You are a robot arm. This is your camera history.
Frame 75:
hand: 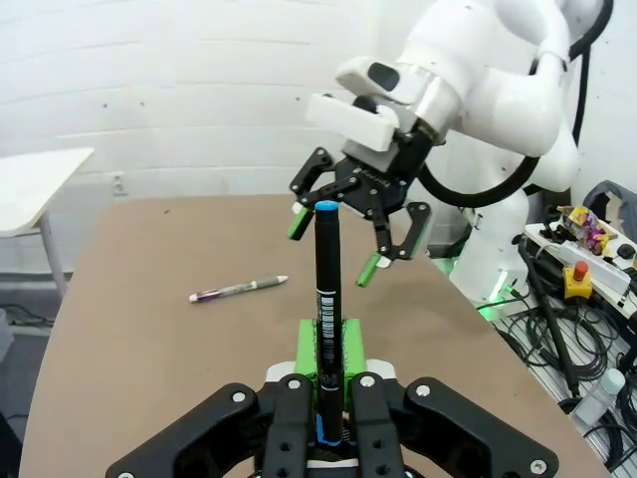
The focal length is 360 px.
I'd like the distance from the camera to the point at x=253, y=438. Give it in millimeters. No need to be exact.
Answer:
98 millimetres.
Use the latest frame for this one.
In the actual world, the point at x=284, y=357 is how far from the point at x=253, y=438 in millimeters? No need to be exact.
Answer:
300 millimetres.
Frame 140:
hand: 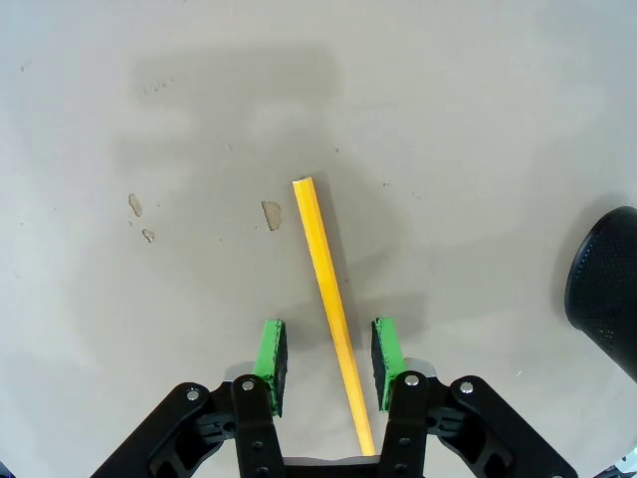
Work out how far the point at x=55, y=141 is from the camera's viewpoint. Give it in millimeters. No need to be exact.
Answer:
125 millimetres.
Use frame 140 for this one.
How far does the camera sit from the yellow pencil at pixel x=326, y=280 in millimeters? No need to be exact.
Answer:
149 millimetres.
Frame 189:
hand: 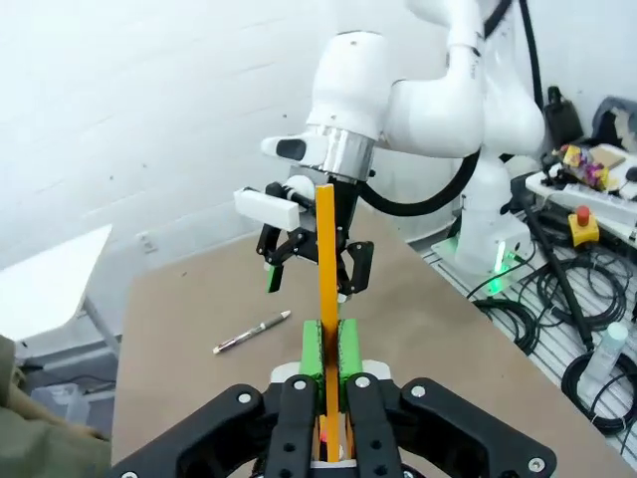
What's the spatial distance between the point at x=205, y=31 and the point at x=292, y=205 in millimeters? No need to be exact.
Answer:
1306 millimetres.
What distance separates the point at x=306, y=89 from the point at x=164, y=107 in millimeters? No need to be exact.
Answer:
607 millimetres.
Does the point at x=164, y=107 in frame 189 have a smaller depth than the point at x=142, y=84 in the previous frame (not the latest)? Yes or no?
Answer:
No.
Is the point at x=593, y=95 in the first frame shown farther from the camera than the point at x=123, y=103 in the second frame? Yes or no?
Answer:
Yes.
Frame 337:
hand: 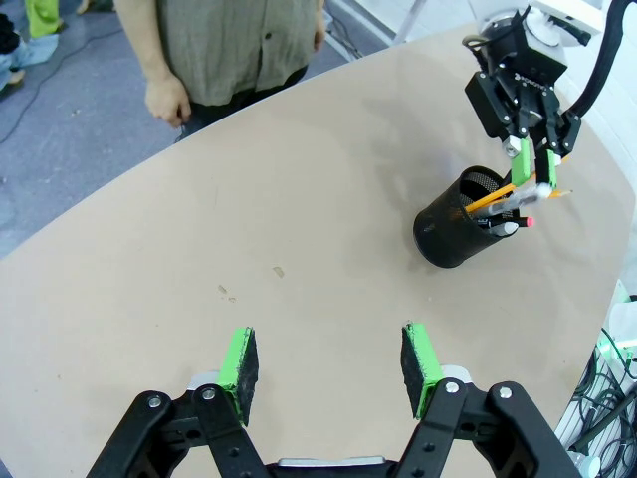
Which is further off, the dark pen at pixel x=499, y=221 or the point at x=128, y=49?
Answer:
The point at x=128, y=49.
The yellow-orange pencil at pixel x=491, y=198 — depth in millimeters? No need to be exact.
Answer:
316 millimetres.
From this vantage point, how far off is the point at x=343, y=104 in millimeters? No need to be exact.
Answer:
460 millimetres.
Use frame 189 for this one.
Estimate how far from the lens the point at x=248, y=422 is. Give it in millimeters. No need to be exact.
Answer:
94 millimetres.
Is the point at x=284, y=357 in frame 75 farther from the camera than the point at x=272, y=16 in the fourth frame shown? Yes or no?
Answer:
No.
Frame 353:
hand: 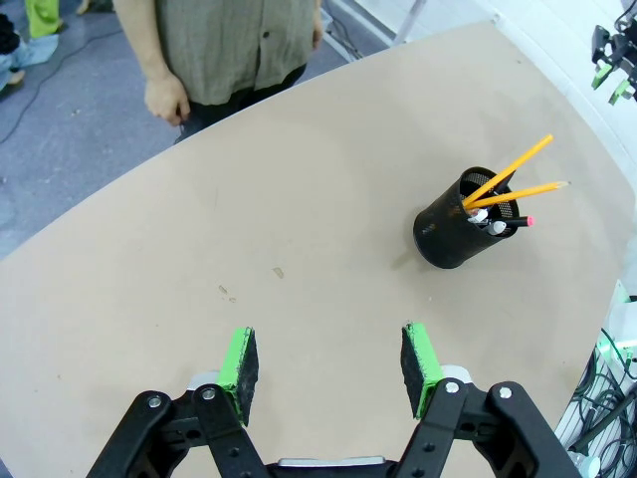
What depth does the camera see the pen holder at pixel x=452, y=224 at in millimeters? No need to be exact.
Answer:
349 millimetres.
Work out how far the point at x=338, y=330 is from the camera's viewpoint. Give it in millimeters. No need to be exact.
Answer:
354 millimetres.
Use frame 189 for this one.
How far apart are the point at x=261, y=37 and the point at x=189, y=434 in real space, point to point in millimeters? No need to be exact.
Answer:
1538 millimetres.
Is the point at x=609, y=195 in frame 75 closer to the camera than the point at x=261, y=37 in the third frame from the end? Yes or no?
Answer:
No.
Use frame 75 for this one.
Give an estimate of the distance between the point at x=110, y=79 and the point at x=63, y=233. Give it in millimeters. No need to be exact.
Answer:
754 millimetres.
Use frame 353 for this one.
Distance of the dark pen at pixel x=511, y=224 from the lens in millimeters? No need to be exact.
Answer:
325 millimetres.
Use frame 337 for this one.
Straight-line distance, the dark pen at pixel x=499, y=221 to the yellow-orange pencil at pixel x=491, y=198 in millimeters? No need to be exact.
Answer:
26 millimetres.
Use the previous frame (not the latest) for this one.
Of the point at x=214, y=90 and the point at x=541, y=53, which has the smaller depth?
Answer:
The point at x=541, y=53.
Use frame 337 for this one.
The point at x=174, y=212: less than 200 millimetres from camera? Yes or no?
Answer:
No.
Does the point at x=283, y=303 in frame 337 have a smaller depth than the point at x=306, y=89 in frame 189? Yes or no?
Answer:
Yes.
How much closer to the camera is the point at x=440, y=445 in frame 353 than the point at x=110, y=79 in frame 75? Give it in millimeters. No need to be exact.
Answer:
1084 millimetres.
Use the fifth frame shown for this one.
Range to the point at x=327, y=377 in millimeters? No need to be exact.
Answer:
334 millimetres.
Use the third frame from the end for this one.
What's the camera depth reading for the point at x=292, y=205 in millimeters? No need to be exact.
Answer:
318 millimetres.
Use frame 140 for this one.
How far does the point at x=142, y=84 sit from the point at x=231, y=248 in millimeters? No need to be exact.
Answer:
77 millimetres.
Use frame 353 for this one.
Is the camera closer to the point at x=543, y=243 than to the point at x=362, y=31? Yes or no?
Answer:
Yes.
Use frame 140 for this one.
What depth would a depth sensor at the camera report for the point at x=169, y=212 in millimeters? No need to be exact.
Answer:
140 millimetres.
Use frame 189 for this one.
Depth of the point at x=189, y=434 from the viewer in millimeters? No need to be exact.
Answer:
81 millimetres.
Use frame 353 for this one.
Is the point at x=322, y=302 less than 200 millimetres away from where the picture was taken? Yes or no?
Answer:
No.
